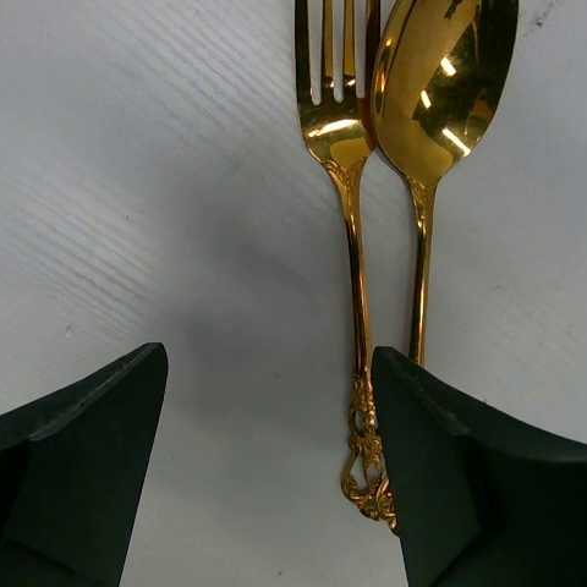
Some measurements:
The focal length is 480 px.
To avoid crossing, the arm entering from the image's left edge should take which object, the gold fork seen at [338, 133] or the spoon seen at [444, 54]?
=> the gold fork
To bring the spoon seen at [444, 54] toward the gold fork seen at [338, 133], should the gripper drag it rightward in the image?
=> no
